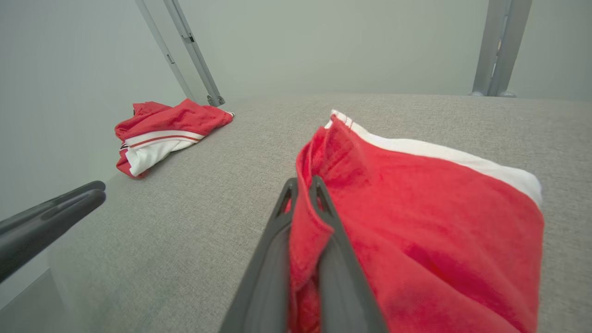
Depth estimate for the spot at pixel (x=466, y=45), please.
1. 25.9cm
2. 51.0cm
2

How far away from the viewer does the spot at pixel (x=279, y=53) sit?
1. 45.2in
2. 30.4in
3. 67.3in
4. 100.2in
2

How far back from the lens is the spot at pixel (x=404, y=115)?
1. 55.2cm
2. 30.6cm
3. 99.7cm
2

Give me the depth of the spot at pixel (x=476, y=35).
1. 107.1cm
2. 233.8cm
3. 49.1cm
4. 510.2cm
3

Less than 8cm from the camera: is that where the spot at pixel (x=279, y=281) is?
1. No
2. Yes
2

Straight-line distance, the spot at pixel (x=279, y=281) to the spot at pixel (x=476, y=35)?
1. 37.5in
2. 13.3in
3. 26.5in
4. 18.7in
3

